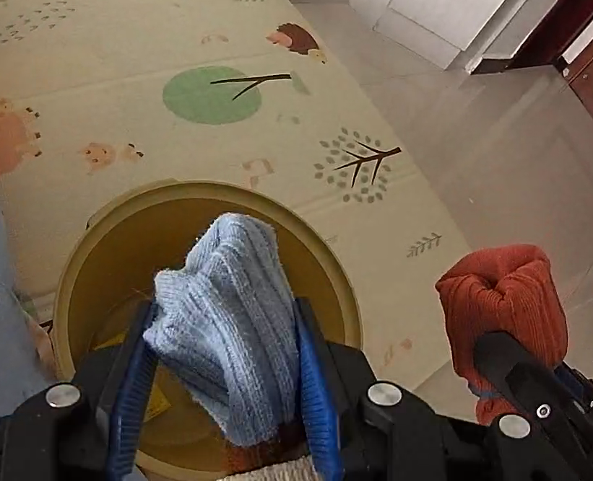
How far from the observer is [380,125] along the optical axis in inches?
40.05

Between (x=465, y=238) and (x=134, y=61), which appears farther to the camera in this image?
(x=465, y=238)

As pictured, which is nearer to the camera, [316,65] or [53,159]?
[53,159]

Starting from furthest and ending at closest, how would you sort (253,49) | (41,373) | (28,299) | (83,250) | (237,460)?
(253,49) → (28,299) → (83,250) → (41,373) → (237,460)

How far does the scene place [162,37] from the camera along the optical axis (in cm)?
86.3

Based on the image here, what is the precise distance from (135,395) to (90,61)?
0.854 meters

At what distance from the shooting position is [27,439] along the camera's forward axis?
6.0 cm

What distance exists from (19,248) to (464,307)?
0.613 m

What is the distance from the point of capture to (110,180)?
2.197ft

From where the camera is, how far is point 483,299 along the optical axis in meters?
0.155

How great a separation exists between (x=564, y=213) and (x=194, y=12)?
1275 millimetres

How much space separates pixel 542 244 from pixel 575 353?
1.067 feet

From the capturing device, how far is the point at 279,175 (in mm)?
818

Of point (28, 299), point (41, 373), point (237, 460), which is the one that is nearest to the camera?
point (237, 460)

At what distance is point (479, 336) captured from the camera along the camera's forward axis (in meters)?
0.158

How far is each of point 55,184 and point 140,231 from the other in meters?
0.299

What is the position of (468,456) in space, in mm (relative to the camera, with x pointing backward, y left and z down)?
(-73, -34, 41)

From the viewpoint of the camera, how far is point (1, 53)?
0.675 metres

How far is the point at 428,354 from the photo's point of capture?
0.787 metres

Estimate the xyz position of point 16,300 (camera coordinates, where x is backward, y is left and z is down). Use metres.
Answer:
(-0.278, 0.203, 0.048)

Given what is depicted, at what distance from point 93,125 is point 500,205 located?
101.9 cm

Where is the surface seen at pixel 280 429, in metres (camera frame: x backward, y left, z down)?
(-0.100, 0.003, 0.045)
